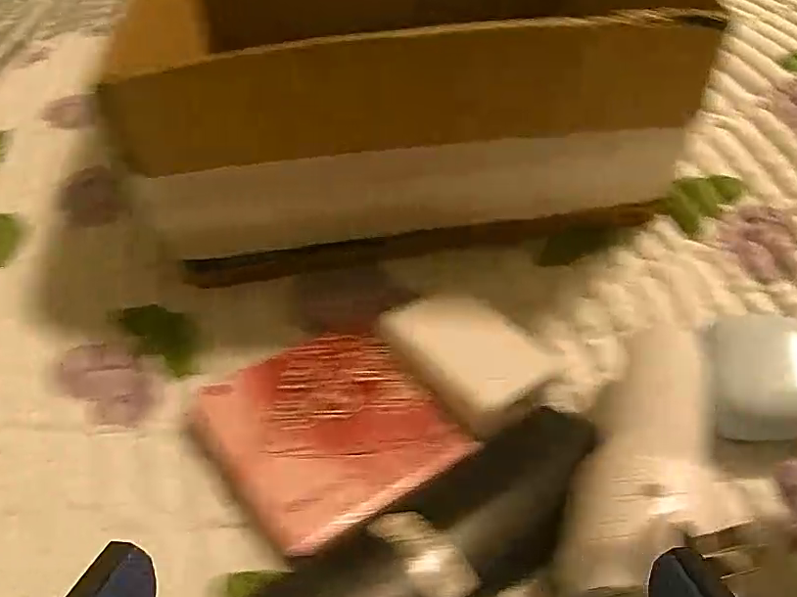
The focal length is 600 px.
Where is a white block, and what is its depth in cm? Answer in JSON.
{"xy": [473, 354], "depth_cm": 20.0}
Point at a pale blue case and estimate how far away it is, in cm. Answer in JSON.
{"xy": [762, 384], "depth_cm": 18.0}
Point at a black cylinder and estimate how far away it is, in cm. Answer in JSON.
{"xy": [385, 589], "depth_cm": 14.2}
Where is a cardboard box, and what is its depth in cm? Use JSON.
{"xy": [404, 100], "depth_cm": 17.4}
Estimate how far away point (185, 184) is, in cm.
19.1
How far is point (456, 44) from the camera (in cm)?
15.8
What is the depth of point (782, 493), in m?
0.174
